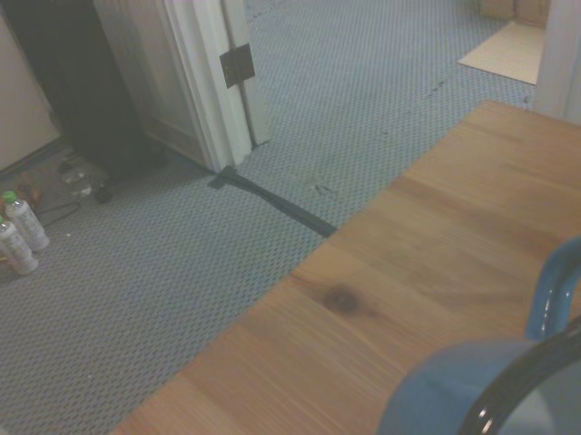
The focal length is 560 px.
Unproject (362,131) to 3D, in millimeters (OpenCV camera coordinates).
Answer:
(239, -292, 1805)

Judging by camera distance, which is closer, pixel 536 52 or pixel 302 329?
pixel 302 329

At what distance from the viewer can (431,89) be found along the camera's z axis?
1.917 metres

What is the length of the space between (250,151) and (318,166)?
0.815ft

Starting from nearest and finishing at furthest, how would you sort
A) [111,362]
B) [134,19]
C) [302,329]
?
[302,329], [111,362], [134,19]

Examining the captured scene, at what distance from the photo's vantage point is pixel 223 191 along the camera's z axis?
1.702m

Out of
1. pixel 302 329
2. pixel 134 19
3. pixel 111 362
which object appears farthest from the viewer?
pixel 134 19

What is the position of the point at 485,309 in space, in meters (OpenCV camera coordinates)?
(0.122, 0.055, 0.349)

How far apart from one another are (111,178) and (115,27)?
1.508ft

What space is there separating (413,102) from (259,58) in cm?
71.8

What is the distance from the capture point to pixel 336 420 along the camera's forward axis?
310 millimetres

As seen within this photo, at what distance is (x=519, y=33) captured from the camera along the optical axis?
2081mm

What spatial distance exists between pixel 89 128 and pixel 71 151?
0.413 metres

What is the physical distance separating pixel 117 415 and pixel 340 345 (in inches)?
39.91

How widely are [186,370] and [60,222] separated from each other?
59.72 inches

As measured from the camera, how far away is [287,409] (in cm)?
31.9

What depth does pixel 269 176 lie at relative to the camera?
5.642ft

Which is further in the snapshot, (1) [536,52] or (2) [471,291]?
(1) [536,52]

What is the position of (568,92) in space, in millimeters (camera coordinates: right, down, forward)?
(386, -178, 777)

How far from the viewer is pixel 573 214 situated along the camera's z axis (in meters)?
0.395

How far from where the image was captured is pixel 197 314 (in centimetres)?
137.7

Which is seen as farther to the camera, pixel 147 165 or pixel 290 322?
pixel 147 165

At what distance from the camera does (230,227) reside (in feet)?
5.180
